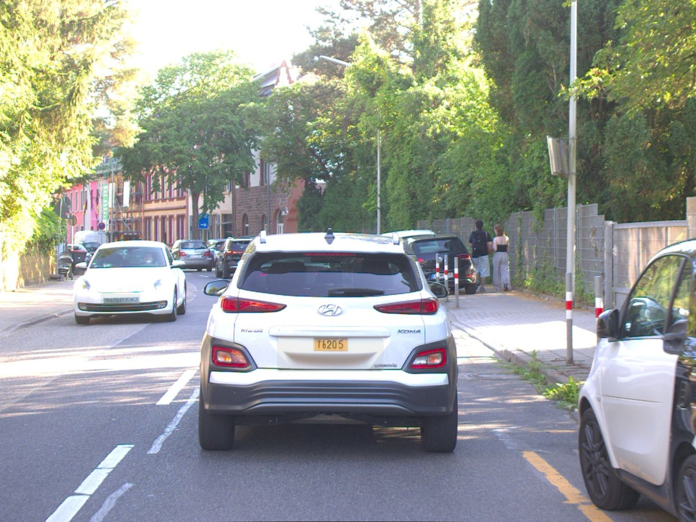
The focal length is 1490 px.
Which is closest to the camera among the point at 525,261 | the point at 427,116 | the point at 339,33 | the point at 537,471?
the point at 537,471

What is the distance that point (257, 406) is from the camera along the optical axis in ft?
31.5

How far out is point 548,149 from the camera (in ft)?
105

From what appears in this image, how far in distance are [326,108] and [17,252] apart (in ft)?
116

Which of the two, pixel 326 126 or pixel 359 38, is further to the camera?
pixel 326 126

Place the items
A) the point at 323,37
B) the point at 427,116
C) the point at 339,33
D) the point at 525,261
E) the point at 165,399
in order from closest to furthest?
the point at 165,399
the point at 525,261
the point at 427,116
the point at 339,33
the point at 323,37

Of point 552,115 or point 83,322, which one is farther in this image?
point 552,115

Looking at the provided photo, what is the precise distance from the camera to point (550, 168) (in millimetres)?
31795

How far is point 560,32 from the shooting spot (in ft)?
98.9

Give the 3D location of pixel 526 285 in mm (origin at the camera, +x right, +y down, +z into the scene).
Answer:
(4407, 596, 36887)

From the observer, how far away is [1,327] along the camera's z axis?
25.8 metres

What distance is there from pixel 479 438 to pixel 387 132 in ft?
180

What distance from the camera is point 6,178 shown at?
117 ft

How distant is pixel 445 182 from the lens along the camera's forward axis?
164 ft

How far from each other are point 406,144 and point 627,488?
157ft

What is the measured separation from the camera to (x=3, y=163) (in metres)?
34.3

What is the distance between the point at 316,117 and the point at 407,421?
217 ft

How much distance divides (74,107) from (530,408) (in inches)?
965

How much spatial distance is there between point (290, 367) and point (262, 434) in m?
0.68

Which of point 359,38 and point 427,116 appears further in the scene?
point 359,38

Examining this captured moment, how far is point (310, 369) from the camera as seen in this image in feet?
31.5

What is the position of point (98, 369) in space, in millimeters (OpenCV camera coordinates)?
(-2950, 1279, 17634)

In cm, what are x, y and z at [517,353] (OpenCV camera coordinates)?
(214, 116, 1883)
